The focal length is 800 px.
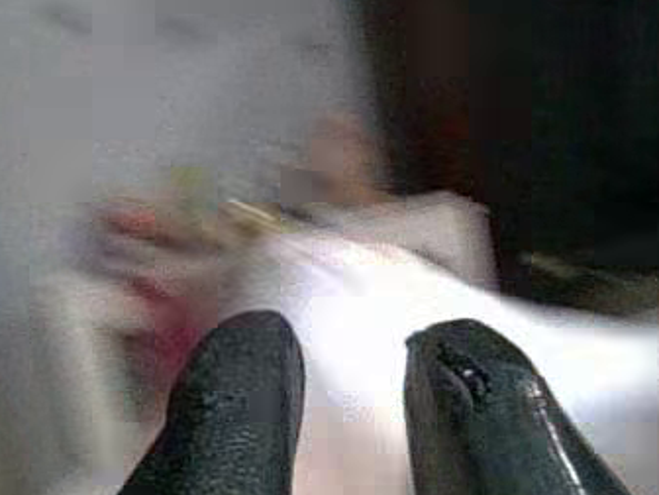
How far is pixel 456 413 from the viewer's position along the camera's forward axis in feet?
0.24

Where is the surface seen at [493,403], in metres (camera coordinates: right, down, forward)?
(0.015, 0.014, 0.072)

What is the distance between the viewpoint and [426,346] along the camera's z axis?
0.08 meters

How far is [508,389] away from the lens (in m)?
0.07

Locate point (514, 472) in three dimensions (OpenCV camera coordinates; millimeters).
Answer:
(15, 19, 65)

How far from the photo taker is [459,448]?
7.0 cm

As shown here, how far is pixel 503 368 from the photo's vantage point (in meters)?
0.08

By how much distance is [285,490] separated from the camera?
0.07 metres

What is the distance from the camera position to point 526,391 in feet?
0.24

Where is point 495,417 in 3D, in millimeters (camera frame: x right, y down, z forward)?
(15, 15, 71)

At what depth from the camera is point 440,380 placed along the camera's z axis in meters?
0.08

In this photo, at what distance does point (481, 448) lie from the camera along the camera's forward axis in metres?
0.07
